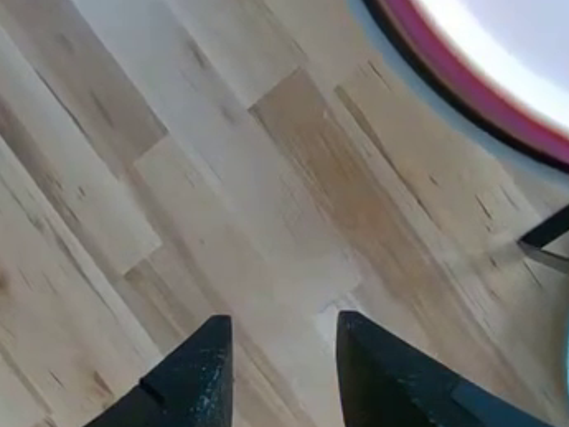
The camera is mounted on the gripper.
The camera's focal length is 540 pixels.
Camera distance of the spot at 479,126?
Its depth is about 0.127 meters.
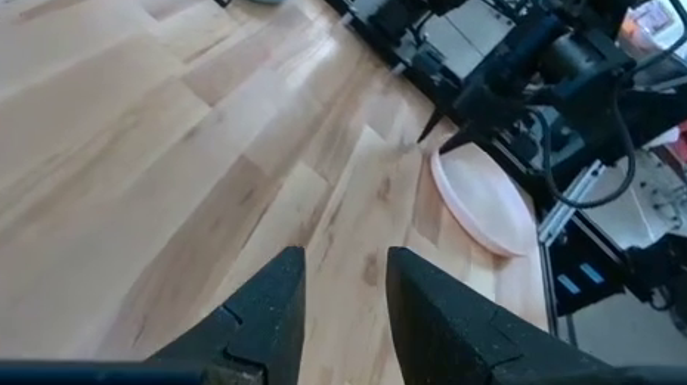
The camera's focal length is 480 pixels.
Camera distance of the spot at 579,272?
Its depth is about 0.853 meters.
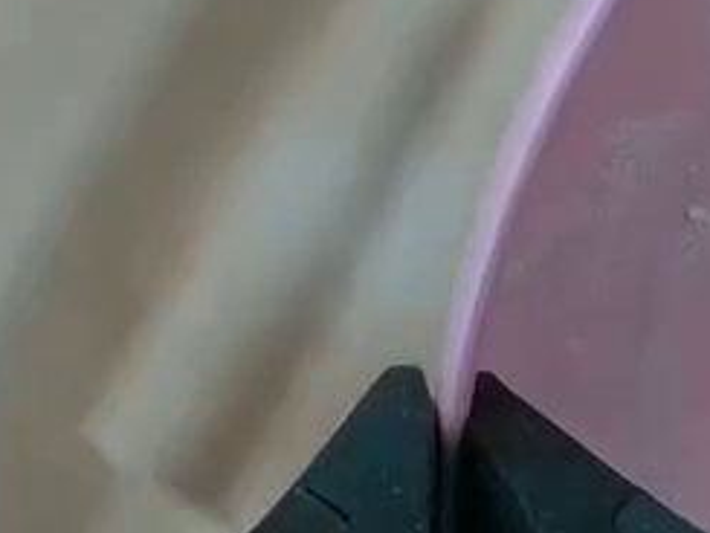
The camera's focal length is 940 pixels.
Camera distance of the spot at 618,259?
Its depth is about 0.119 meters.
